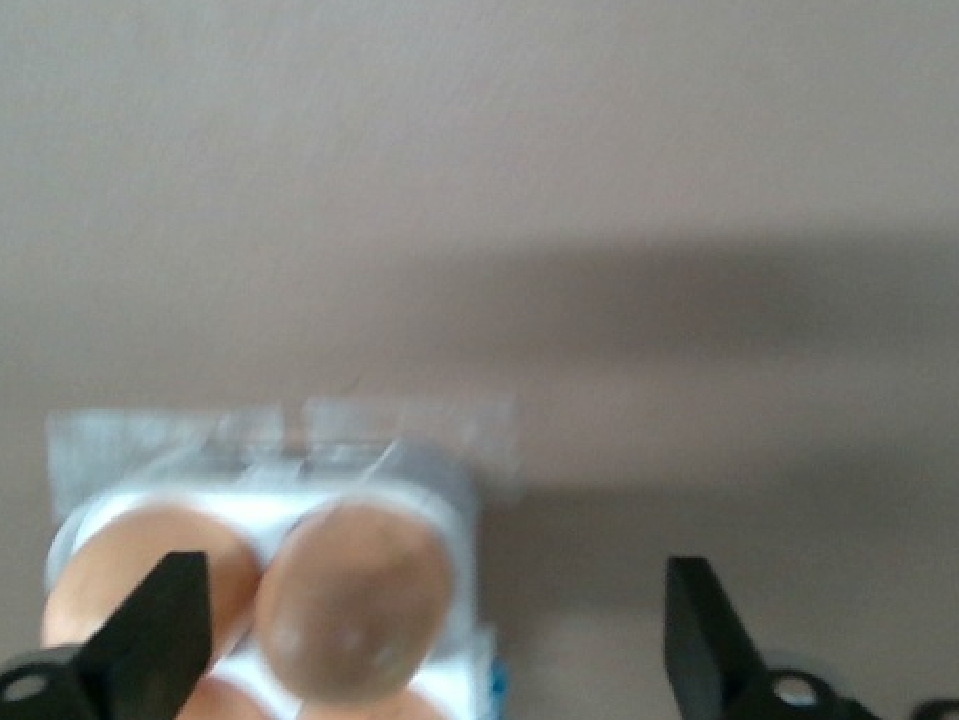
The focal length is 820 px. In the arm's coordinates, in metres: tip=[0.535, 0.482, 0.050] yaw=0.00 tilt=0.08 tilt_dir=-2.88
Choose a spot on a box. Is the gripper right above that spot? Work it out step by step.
Box: pixel (452, 500)
Going straight down, the gripper lands at: (458, 529)
Gap right in the image ≈ -0.002 m
Gap up in the image ≈ 0.002 m
Image right, in the arm's axes = (cos(yaw), sin(yaw)) = (cos(0.00), sin(0.00)) = (1.000, 0.000)
Image up, in the arm's axes = (-sin(yaw), cos(yaw)) = (0.000, 1.000)
Move = gap right × image right + gap up × image up = -0.002 × (1.000, 0.000) + 0.002 × (0.000, 1.000) = (-0.002, 0.002) m
Goal = tip + move = (0.535, 0.482) + (-0.002, 0.002) = (0.533, 0.484) m
Length of the move = √((-0.002)² + 0.002²) = 0.003 m
Lined up (within 0.02 m)? 0.003 < 0.02, so yes
